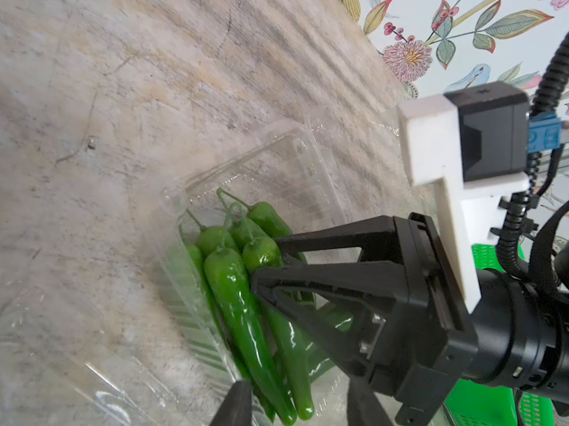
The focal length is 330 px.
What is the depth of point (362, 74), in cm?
45.7
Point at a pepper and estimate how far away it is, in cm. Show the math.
Position in the image: (224, 268)
Edges: (217, 249), (272, 404)
Span in pixels = √((272 − 217)² + (404 − 249)²) = 164 px
Real span ≈ 8.2 cm
Distance = focal length × real span / span in pixels = 330 × 8.2 / 164 = 16.5 cm
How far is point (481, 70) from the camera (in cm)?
55.1
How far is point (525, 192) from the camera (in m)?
0.143
